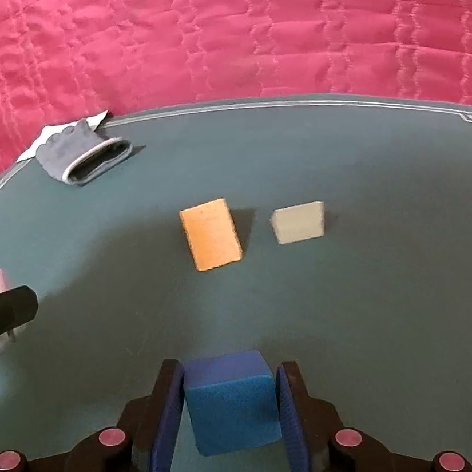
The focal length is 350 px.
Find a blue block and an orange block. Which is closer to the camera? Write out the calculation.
Blue block: pixel (231, 397), depth: about 10.8 cm
Orange block: pixel (209, 227), depth: about 22.2 cm
Comparison: 10.8 < 22.2
Closer: blue block
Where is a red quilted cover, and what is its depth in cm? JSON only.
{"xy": [43, 8], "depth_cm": 39.5}
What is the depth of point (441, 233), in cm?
20.8
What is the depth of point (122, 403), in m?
0.17
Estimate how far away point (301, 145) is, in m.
0.32
